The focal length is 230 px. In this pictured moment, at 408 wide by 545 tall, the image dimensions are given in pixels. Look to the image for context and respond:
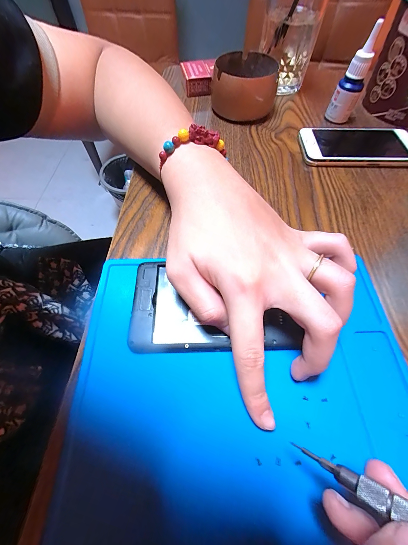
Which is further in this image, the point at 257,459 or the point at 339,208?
the point at 339,208

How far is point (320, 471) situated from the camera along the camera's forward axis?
0.445 ft

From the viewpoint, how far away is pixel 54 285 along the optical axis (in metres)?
0.411

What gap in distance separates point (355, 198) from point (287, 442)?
0.238 m

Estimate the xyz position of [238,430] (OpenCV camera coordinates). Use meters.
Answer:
(0.022, 0.101, 0.147)

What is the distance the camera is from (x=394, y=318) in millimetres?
182

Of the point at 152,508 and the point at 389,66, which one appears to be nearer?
the point at 152,508

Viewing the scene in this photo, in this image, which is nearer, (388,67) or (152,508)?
(152,508)

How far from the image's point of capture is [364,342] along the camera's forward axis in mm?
172

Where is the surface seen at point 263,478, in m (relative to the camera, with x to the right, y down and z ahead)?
(0.034, 0.119, 0.133)

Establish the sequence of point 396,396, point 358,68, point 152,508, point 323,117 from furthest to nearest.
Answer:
point 323,117
point 358,68
point 396,396
point 152,508

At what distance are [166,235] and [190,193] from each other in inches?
2.74

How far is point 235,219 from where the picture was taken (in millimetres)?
150

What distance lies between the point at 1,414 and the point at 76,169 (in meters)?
1.419

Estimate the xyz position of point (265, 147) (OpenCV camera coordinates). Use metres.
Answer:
(0.078, -0.157, 0.289)

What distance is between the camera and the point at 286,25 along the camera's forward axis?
0.305 m

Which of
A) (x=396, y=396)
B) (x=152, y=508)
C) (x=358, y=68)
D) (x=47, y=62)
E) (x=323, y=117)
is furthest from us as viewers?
(x=323, y=117)

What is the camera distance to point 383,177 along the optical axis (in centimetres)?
26.1

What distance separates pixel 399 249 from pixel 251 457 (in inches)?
8.46

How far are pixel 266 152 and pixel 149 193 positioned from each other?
0.154m

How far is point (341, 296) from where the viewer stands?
0.135 metres

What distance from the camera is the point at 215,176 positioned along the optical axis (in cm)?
16.3

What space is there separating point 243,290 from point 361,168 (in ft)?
0.824
